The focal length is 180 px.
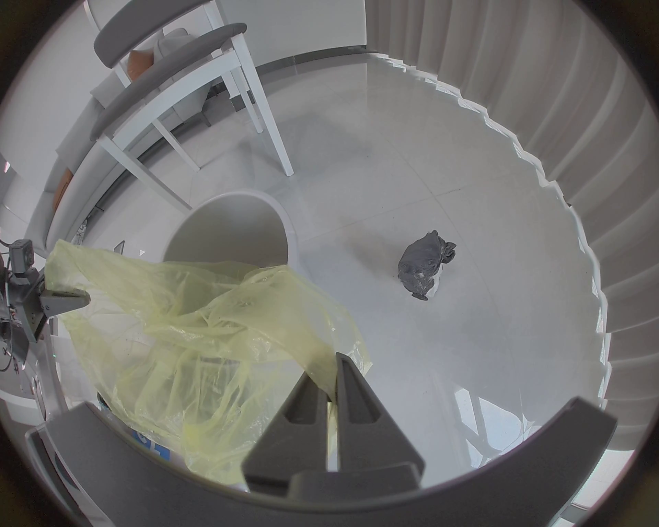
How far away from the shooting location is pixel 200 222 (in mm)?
248

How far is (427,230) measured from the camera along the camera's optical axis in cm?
43.5

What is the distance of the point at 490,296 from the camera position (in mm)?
360

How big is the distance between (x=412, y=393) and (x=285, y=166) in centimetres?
69.6

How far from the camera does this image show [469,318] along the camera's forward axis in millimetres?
353

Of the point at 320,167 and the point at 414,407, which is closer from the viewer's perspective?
the point at 414,407

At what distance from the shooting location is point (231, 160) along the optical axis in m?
0.624

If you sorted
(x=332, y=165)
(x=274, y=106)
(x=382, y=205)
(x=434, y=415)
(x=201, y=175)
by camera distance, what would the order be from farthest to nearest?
(x=274, y=106)
(x=201, y=175)
(x=332, y=165)
(x=382, y=205)
(x=434, y=415)

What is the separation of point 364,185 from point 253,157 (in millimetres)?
455

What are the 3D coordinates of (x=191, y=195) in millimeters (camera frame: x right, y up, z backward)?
(-576, 286, -596)

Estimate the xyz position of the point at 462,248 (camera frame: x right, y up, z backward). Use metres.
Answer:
(0.354, 0.040, -0.408)

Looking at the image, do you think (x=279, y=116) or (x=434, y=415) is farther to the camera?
(x=279, y=116)

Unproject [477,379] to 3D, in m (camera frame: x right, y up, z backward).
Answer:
(0.357, -0.279, -0.303)

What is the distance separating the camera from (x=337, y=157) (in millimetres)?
549

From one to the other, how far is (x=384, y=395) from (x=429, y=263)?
0.299m

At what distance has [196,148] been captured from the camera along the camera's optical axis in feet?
2.381

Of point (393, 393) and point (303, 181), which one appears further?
point (303, 181)

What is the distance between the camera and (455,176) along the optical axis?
0.480 meters

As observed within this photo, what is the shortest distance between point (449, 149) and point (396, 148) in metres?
0.216

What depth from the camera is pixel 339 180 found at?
51.5cm

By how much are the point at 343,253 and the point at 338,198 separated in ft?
0.558

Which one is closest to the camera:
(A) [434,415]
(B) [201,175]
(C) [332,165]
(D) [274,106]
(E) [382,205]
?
(A) [434,415]

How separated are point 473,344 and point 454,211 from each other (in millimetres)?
363
